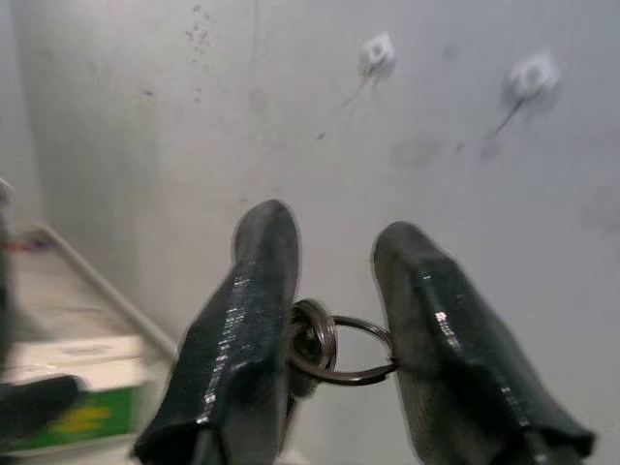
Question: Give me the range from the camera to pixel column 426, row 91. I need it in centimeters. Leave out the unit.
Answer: 54.9

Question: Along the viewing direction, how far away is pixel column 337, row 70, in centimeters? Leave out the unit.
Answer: 63.6

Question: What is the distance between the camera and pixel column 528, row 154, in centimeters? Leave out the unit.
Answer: 48.5

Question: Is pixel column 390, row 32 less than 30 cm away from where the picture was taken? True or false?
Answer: false

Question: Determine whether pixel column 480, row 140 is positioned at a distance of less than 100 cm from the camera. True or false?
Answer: true

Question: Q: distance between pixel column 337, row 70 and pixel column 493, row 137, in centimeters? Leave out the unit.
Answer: 27.0

